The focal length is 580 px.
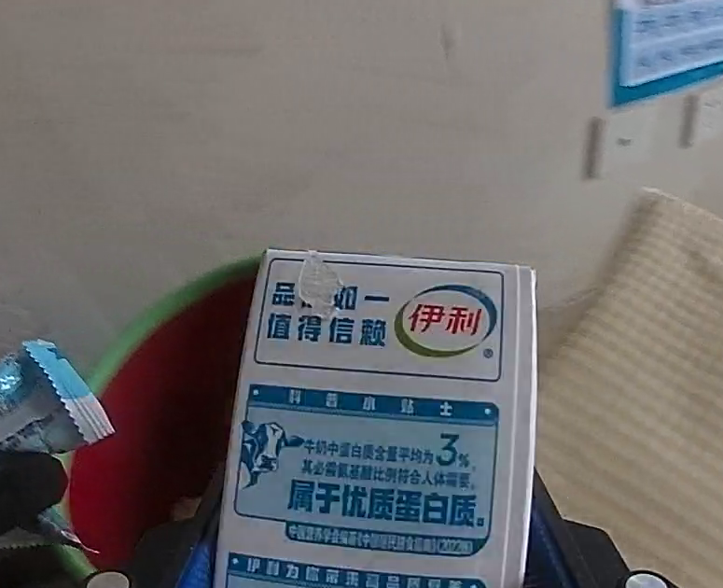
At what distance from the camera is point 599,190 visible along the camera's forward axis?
0.677m

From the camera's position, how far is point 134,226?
1.549 feet

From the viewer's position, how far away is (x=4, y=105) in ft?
1.160

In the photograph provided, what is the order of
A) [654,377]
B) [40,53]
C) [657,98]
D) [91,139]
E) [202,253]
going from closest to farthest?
[654,377], [40,53], [91,139], [202,253], [657,98]

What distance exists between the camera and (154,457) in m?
0.413

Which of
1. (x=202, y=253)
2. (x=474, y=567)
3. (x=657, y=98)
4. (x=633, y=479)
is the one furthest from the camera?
(x=657, y=98)

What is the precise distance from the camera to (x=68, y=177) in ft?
1.365

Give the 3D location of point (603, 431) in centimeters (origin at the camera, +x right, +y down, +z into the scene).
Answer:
(13.3, 7.4, 28.9)

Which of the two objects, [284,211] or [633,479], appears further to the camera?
[284,211]

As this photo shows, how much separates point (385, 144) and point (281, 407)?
0.458 metres

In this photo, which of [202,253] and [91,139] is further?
[202,253]

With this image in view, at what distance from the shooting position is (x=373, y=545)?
0.083 metres

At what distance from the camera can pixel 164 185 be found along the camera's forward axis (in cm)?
45.9

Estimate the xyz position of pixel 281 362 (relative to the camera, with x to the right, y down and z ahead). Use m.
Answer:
(-0.013, 0.011, 0.095)

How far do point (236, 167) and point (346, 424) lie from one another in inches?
16.58

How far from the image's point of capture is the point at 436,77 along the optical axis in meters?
0.491

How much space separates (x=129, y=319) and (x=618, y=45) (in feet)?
1.919

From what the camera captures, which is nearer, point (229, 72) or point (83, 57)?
point (83, 57)

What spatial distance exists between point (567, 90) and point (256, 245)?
1.180 feet

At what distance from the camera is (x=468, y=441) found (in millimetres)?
87

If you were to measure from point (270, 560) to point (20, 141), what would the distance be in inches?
16.50

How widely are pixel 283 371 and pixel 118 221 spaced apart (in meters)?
0.424

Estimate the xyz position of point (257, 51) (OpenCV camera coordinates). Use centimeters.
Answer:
(-8.2, -19.0, 41.6)
